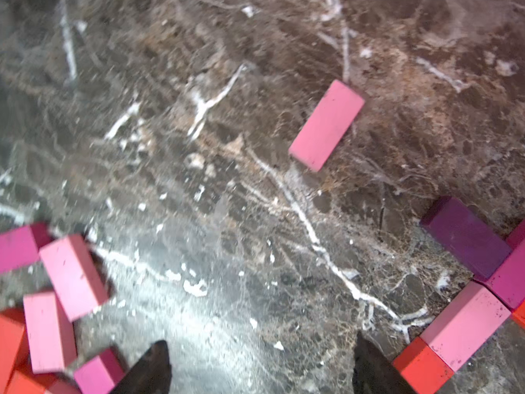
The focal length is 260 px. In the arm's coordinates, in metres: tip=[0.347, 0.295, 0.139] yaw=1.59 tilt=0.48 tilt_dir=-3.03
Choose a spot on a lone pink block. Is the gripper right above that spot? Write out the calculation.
Lone pink block: at (326, 124)
Where the gripper would land: (268, 268)
Gap right in the picture ≈ 0.044 m
Gap up in the picture ≈ 0.109 m
Picture right, in the arm's axes = (cos(yaw), sin(yaw)) = (cos(1.59), sin(1.59)) = (-0.019, 1.000)
Picture up, in the arm's axes = (-sin(yaw), cos(yaw)) = (-1.000, -0.019)
Move = gap right × picture right + gap up × picture up = 0.044 × (-0.019, 1.000) + 0.109 × (-1.000, -0.019) = (-0.110, 0.042) m
Target = tip + move = (0.347, 0.295) + (-0.110, 0.042) = (0.237, 0.337) m
Distance to move = √((-0.110)² + 0.042²) = 0.118 m
Lined up (within 0.02 m)? 0.118 ≥ 0.02, so no
